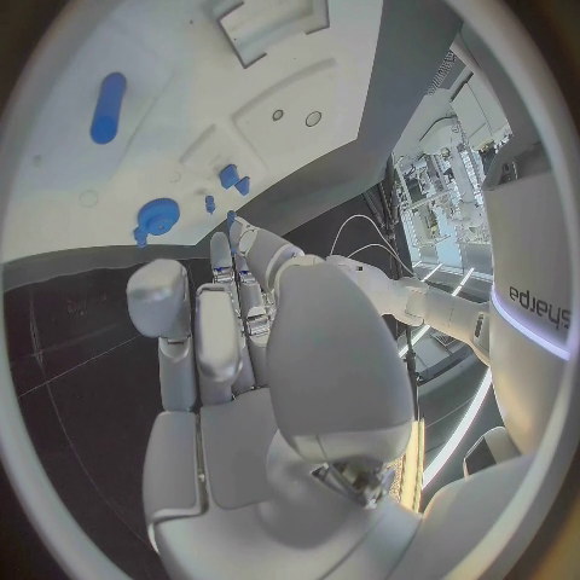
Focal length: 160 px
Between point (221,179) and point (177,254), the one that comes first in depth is point (221,179).
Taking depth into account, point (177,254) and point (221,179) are 25.6 centimeters apart.
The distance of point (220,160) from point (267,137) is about 6.1 centimeters.
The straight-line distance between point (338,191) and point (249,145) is 40.1 centimeters.
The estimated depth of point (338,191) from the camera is 48.1 centimeters.
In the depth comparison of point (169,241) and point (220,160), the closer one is point (220,160).
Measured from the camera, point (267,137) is 16.4 centimeters away.
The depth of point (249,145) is 16.7 centimeters.
